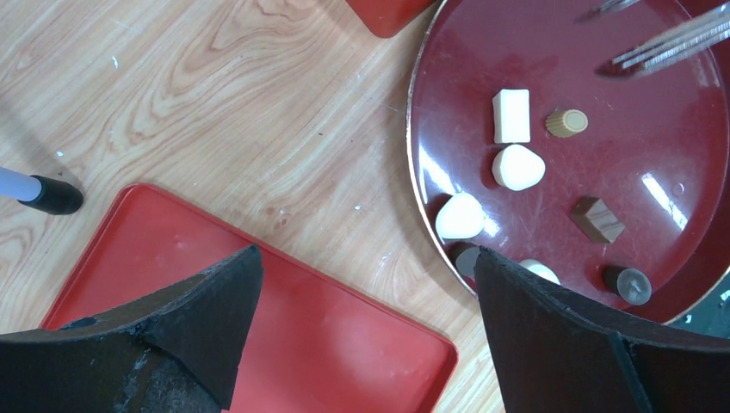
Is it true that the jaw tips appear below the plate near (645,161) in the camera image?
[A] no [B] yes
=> [B] yes
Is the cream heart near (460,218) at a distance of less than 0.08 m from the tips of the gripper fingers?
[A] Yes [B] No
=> [B] No
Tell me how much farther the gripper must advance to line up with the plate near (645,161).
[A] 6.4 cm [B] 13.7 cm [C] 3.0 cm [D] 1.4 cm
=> [B] 13.7 cm
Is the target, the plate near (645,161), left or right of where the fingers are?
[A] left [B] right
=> [B] right
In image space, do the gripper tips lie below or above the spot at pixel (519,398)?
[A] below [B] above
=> [B] above
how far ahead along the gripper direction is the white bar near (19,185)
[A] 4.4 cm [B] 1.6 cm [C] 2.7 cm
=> [A] 4.4 cm
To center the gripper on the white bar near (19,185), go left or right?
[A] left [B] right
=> [A] left
